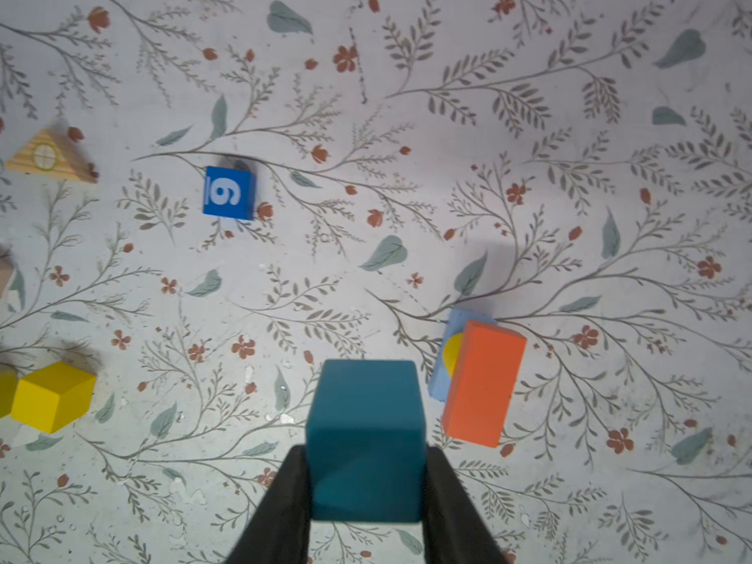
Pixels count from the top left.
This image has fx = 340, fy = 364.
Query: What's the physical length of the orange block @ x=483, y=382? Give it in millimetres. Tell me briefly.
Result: It's about 62 millimeters long.
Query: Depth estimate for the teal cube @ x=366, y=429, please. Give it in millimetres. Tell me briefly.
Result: The camera is 82 millimeters from the teal cube @ x=366, y=429.
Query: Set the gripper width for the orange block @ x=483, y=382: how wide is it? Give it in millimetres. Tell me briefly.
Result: Approximately 33 millimeters.
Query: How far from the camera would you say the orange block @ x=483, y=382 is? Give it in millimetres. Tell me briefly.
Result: 181 millimeters, roughly.
